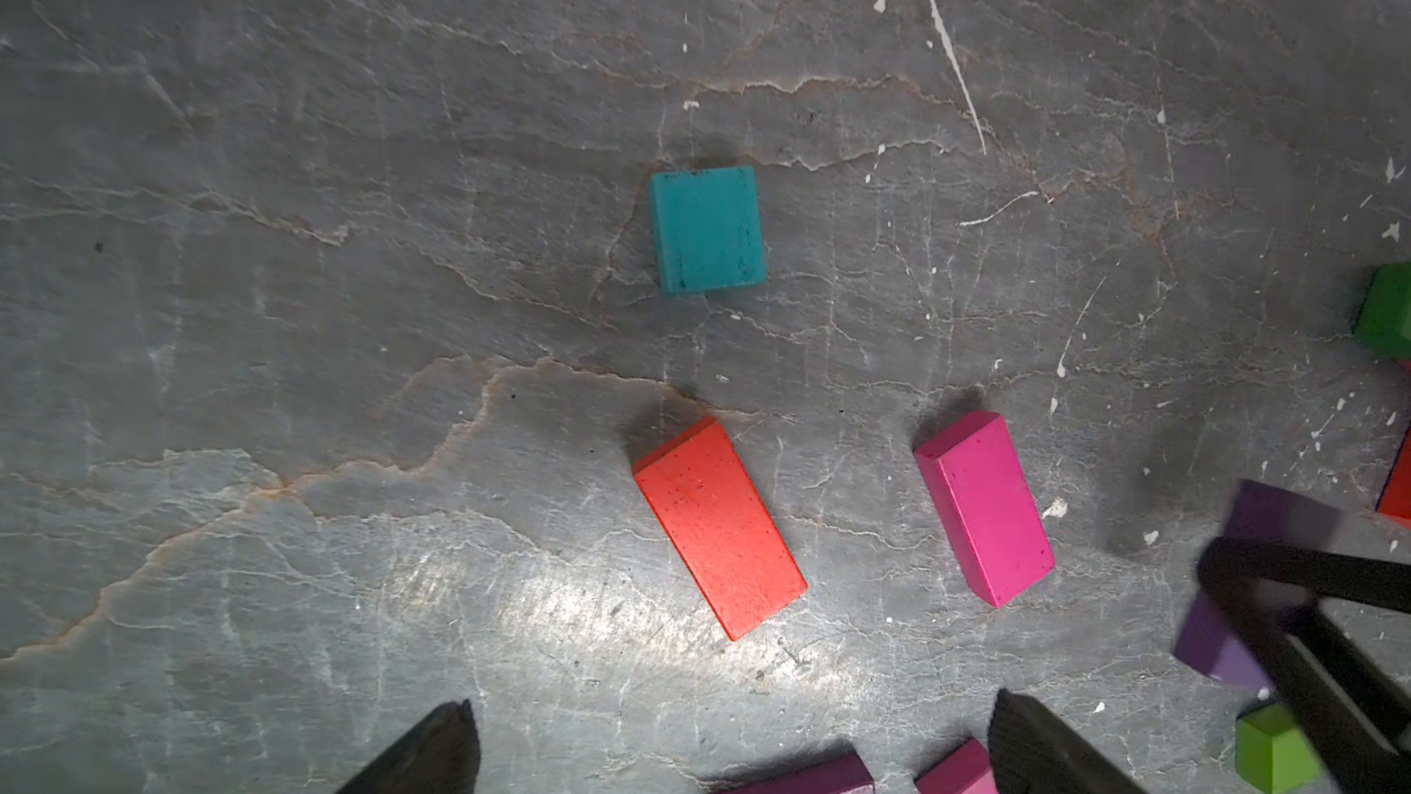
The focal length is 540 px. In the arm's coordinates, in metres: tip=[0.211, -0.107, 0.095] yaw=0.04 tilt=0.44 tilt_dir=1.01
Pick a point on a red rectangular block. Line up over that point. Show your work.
Red rectangular block: at (716, 527)
Going straight down, the gripper lands at: (667, 568)
Error right in the picture ≈ 0.013 m
Error up in the picture ≈ 0.017 m
Picture right, in the arm's axes = (cos(yaw), sin(yaw)) = (cos(0.04), sin(0.04)) = (0.999, 0.040)
Picture up, in the arm's axes = (-sin(yaw), cos(yaw)) = (-0.040, 0.999)
Move = error right × picture right + error up × picture up = 0.013 × (0.999, 0.040) + 0.017 × (-0.040, 0.999) = (0.012, 0.018) m
New position = tip + move = (0.211, -0.107) + (0.012, 0.018) = (0.223, -0.089) m
Length of the move = √(0.012² + 0.018²) = 0.022 m
Lined up before moving (within 0.02 m)? 0.022 ≥ 0.02, so no
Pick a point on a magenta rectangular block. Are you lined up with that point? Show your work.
Magenta rectangular block: at (984, 511)
Going straight down, the gripper lands at: (667, 568)
Error right in the picture ≈ 0.108 m
Error up in the picture ≈ 0.015 m
Picture right, in the arm's axes = (cos(yaw), sin(yaw)) = (cos(0.04), sin(0.04)) = (0.999, 0.040)
Picture up, in the arm's axes = (-sin(yaw), cos(yaw)) = (-0.040, 0.999)
Move = error right × picture right + error up × picture up = 0.108 × (0.999, 0.040) + 0.015 × (-0.040, 0.999) = (0.107, 0.019) m
New position = tip + move = (0.211, -0.107) + (0.107, 0.019) = (0.318, -0.088) m
Length of the move = √(0.107² + 0.019²) = 0.109 m
Lined up (within 0.02 m)? 0.109 ≥ 0.02, so no
